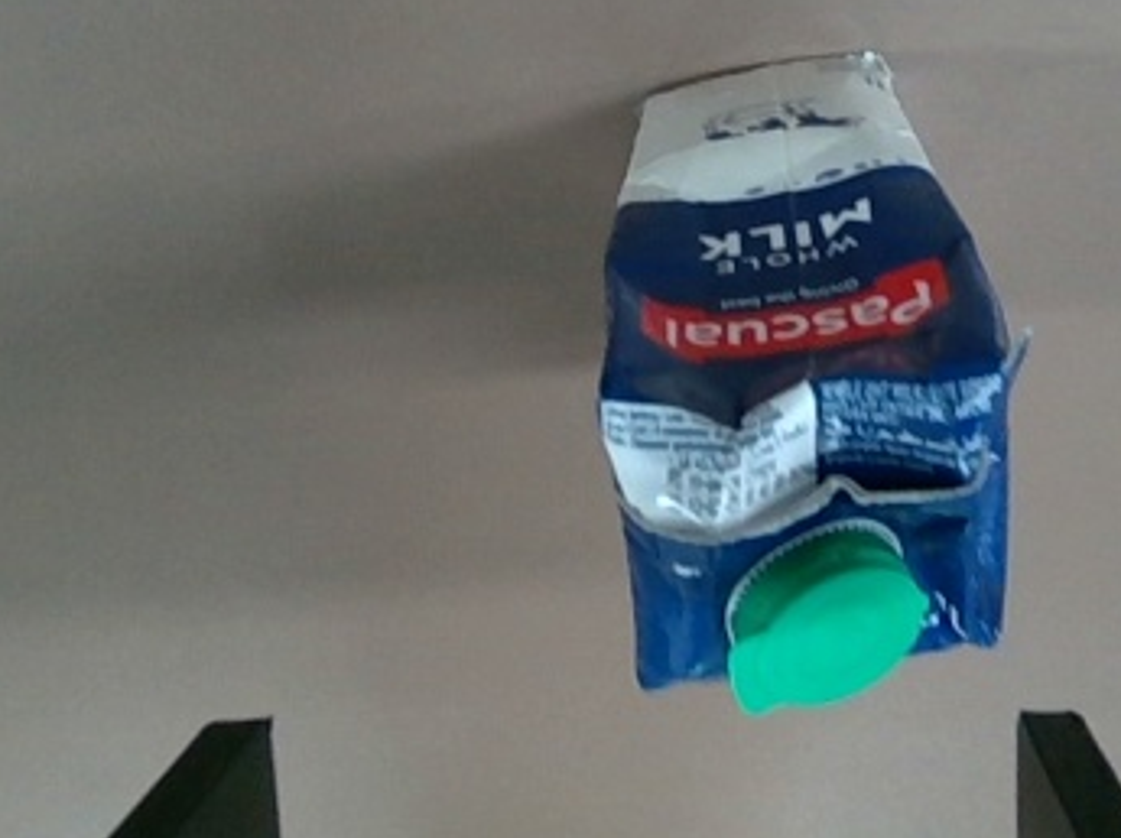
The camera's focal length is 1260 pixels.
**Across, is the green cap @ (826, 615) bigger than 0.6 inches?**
Yes

